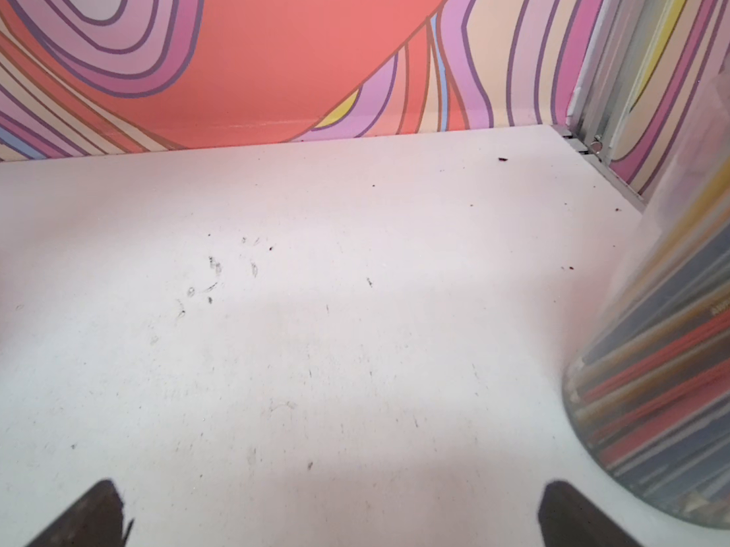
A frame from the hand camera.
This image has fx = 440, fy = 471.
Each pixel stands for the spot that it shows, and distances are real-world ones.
The spot at pixel (22, 315) and the spot at pixel (44, 38): distance?
Answer: 0.250 m.
The spot at pixel (312, 28) is how far from the camera?
Answer: 0.381 m.
From where this photo was taken, how far away is the spot at pixel (152, 504)?
Answer: 0.179 m.
What depth does the camera see the spot at pixel (416, 511) at?
Answer: 0.183 m.
Estimate the true distance between the spot at pixel (116, 261) and the spot at pixel (312, 28).
Answer: 0.249 m.
Which has the lower depth value, the spot at pixel (22, 315) or the spot at pixel (527, 56)?
Answer: The spot at pixel (22, 315).
In this photo, does the spot at pixel (116, 261) lie less than 0.13 m from the point the shot was taken from? Answer yes or no.
Answer: No.
